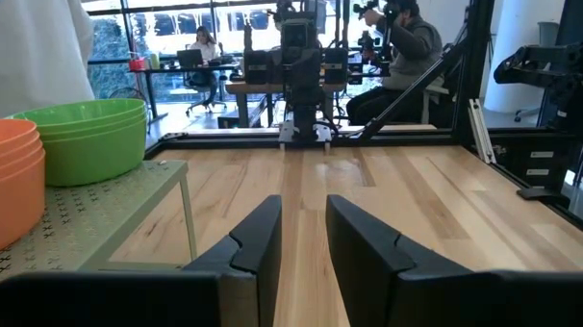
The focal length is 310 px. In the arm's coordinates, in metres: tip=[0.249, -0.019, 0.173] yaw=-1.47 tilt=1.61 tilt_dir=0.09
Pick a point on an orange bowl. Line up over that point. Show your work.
Orange bowl: pixel (7, 202)
Spot straight below the gripper: below the image
Offset right in the image ≈ -0.173 m
Offset up in the image ≈ 0.068 m
Image right, in the arm's axes = (cos(yaw), sin(yaw)) = (cos(-1.47), sin(-1.47)) = (0.101, -0.995)
Image up, in the arm's axes = (-sin(yaw), cos(yaw)) = (0.995, 0.101)
Move = offset right · image right + offset up · image up = -0.173 · (0.101, -0.995) + 0.068 · (0.995, 0.101) = (0.050, 0.179) m
Target = tip + move = (0.249, -0.019) + (0.050, 0.179) = (0.299, 0.160) m
Length of the move = √(0.050² + 0.179²) = 0.186 m
Lined up to begin with (within 0.02 m)? 0.186 ≥ 0.02, so no
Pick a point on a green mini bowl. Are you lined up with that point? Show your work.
Green mini bowl: pixel (96, 130)
Spot straight below the gripper: below the image
Offset right in the image ≈ -0.158 m
Offset up in the image ≈ 0.150 m
Image right, in the arm's axes = (cos(yaw), sin(yaw)) = (cos(-1.47), sin(-1.47)) = (0.101, -0.995)
Image up, in the arm's axes = (-sin(yaw), cos(yaw)) = (0.995, 0.101)
Move = offset right · image right + offset up · image up = -0.158 · (0.101, -0.995) + 0.150 · (0.995, 0.101) = (0.133, 0.172) m
Target = tip + move = (0.249, -0.019) + (0.133, 0.172) = (0.382, 0.153) m
Length of the move = √(0.133² + 0.172²) = 0.217 m
Lined up (within 0.02 m)? 0.217 ≥ 0.02, so no
